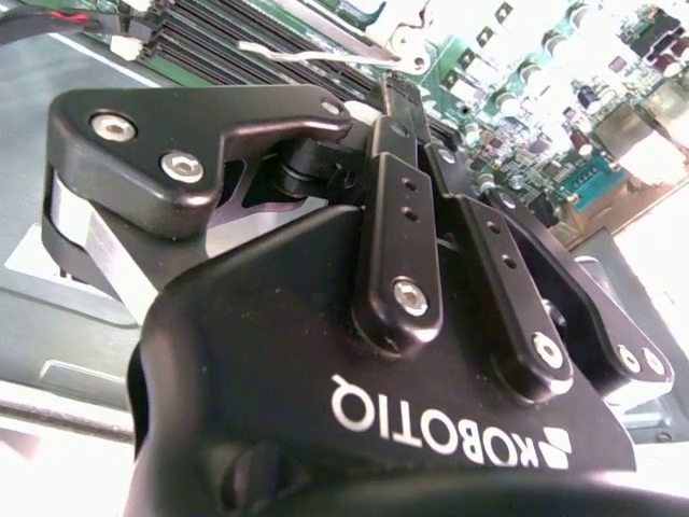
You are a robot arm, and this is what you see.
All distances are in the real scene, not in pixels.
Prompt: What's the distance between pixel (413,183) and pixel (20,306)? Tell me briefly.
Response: approx 99 millimetres

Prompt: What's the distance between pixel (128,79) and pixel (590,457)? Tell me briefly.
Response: approx 203 millimetres

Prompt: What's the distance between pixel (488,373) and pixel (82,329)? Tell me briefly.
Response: approx 98 millimetres

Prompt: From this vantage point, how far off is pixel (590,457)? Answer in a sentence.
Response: It's about 65 millimetres away.

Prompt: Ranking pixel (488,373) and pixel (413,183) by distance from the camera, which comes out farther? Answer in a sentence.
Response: The more distant is pixel (413,183).

